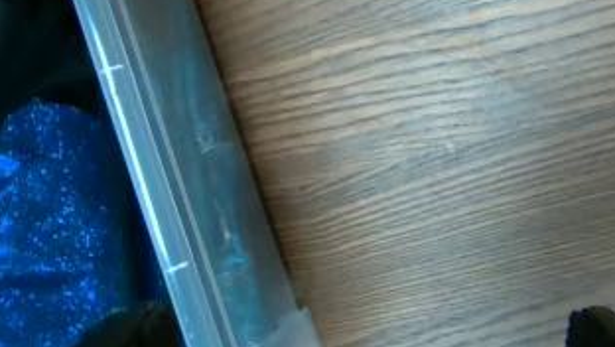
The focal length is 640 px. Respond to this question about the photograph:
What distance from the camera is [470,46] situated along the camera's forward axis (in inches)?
13.15

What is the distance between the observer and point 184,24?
357mm

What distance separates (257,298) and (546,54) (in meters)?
0.197

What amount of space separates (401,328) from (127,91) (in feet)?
0.679

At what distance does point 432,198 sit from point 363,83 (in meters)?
0.074

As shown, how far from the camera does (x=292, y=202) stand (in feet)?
1.250

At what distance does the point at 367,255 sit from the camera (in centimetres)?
37.1

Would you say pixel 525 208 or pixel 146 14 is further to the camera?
pixel 525 208

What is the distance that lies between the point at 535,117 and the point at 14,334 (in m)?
0.265

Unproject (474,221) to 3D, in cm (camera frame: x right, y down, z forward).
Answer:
(9.2, 2.6, 34.8)

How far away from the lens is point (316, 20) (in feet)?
1.181

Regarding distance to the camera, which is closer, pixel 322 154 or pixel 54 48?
pixel 54 48

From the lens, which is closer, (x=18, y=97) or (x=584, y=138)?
(x=18, y=97)

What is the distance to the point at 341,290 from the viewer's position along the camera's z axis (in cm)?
37.9

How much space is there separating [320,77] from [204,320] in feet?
0.530

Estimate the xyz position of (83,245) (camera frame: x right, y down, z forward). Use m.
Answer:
(-0.097, 0.031, 0.295)

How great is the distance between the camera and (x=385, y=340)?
0.375 metres

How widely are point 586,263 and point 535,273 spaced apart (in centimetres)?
2.7

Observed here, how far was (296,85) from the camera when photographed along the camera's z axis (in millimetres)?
370

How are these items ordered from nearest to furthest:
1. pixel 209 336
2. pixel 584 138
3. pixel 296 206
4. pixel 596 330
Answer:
pixel 596 330 → pixel 209 336 → pixel 584 138 → pixel 296 206

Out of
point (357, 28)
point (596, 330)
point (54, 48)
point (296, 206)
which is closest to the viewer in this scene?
point (596, 330)

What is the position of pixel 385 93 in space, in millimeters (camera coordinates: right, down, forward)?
(44, -45, 353)

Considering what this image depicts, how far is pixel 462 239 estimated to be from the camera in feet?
1.153
